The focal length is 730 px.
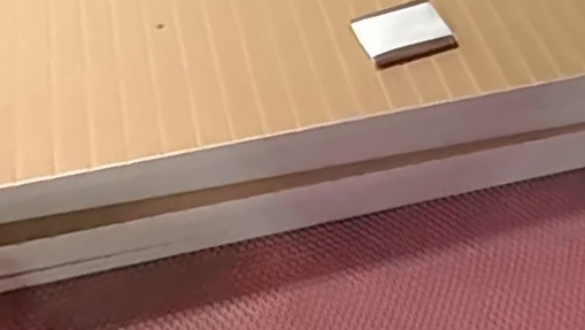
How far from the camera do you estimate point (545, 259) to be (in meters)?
0.52

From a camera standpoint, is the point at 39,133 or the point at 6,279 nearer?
the point at 39,133

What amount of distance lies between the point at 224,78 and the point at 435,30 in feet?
0.47

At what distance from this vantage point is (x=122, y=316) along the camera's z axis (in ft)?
1.72

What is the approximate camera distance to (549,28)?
1.640ft

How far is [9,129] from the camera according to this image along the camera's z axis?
46.8 cm

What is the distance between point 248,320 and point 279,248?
58 mm

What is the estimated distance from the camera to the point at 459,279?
0.52 m

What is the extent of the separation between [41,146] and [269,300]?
17.7 cm

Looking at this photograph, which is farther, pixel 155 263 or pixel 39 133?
pixel 155 263

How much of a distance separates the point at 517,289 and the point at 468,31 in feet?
0.61

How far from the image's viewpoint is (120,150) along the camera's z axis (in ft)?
1.48

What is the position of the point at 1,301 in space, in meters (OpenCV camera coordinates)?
(-0.191, 0.091, 0.530)

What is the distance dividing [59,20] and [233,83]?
0.13m

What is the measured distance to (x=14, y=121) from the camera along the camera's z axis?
0.47 metres

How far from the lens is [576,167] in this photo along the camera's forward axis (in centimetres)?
55.3

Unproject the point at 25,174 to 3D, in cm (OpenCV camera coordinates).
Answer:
(-15.0, 0.5, 44.8)

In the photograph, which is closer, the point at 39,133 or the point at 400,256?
the point at 39,133

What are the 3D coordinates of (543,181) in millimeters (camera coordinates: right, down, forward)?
(198, 13, 558)

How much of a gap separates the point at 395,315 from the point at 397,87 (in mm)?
157

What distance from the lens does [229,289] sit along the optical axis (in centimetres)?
52.6
